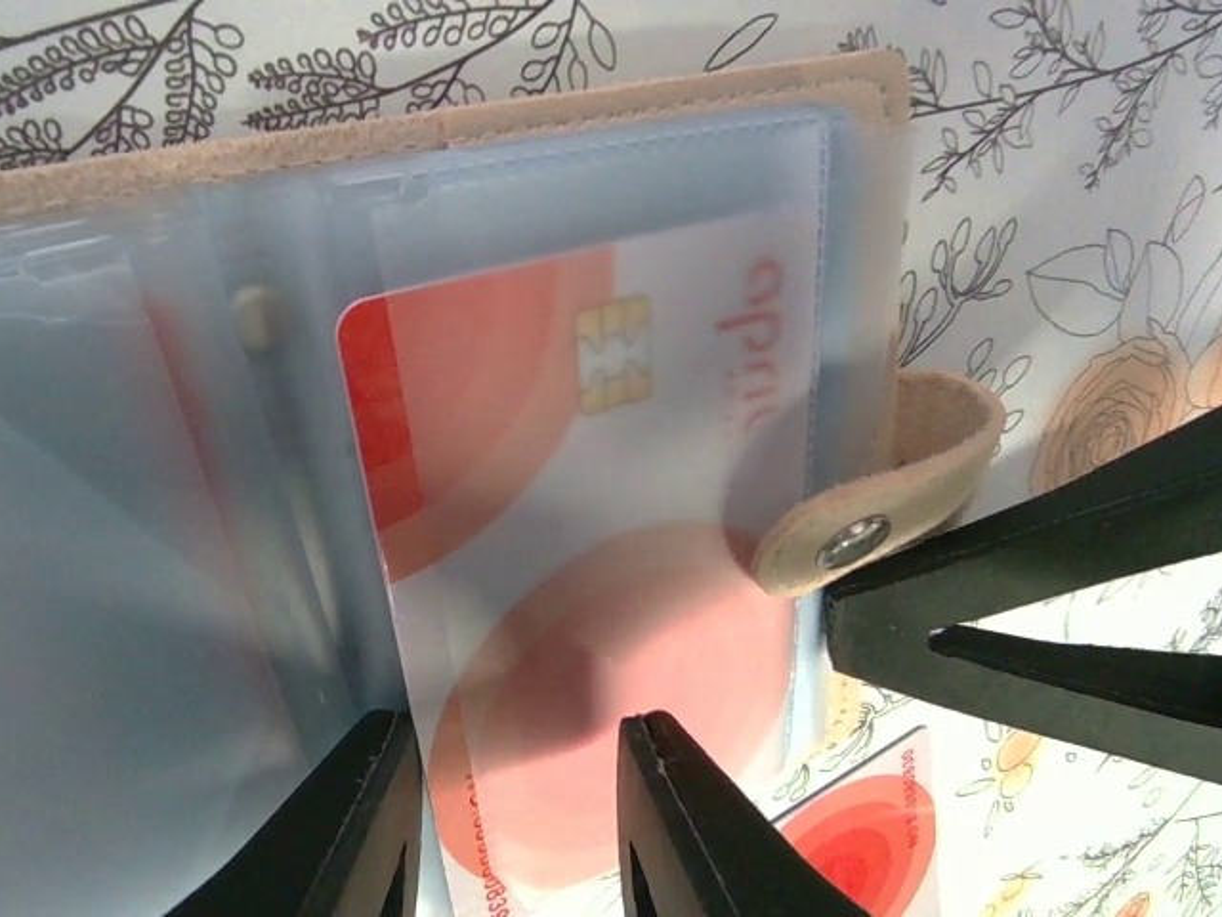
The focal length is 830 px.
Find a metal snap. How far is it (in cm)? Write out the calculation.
Position in the image: (856, 543)
Edge pixels: (818, 564), (888, 522)
Size in pixels = √((888 - 818)² + (564 - 522)²) = 82 px
Physical size ≈ 1.0 cm
Distance from the camera = focal length × physical size / size in pixels = 830 × 1.0 / 82 = 10.1 cm
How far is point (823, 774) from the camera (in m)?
0.144
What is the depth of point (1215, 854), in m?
0.232
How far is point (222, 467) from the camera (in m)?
0.078
